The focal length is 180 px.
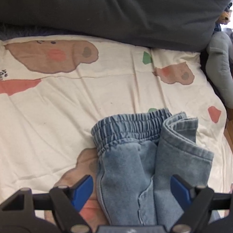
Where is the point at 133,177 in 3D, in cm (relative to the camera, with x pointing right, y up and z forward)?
(2.0, -7.2, 19.4)

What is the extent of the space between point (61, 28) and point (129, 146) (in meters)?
0.28

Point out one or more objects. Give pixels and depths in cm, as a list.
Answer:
- folded denim trousers (147, 159): 23.1 cm
- dark grey duvet (97, 7): 29.4 cm
- cream printed sheet (39, 117): 21.9 cm

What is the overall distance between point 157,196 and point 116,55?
0.30 m

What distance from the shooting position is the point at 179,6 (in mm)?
343

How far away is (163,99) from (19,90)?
29.1 cm

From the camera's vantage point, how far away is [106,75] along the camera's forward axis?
32.5 cm

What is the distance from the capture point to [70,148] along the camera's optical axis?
0.739 ft

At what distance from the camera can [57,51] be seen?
0.29 metres

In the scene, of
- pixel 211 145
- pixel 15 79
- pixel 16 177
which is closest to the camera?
pixel 16 177

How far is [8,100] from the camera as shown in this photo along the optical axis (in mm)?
204

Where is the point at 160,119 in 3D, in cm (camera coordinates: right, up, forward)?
(6.8, -0.3, 26.3)

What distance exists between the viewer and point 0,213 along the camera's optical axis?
0.187 feet

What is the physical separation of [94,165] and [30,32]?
277 millimetres

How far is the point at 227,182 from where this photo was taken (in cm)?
41.2

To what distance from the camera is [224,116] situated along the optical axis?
48.4 centimetres

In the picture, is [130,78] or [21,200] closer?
[21,200]

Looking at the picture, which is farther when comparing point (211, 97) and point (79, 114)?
point (211, 97)
